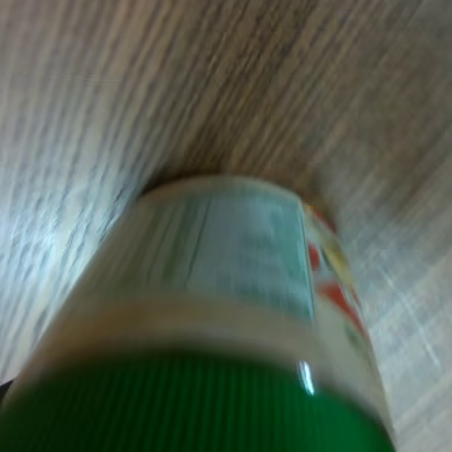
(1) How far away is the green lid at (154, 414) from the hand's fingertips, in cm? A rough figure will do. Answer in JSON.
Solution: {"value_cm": 4}
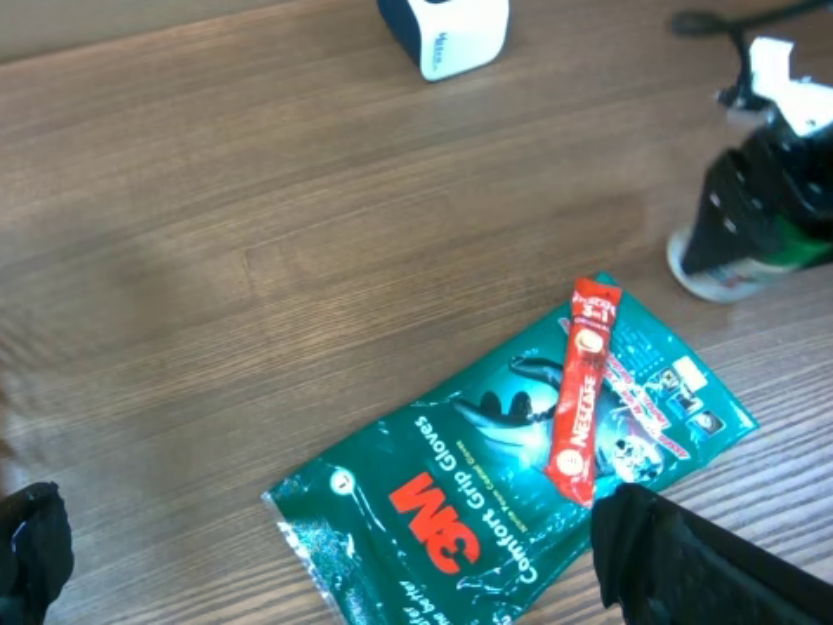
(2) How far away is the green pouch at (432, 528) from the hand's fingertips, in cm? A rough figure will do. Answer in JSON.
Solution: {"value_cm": 26}
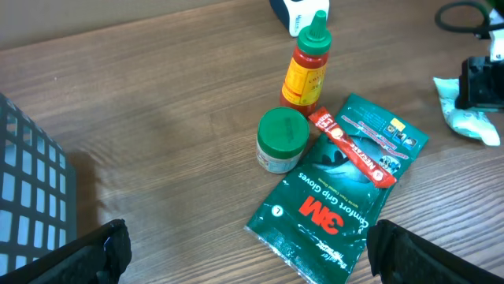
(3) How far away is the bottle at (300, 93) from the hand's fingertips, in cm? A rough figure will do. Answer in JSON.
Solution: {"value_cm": 30}
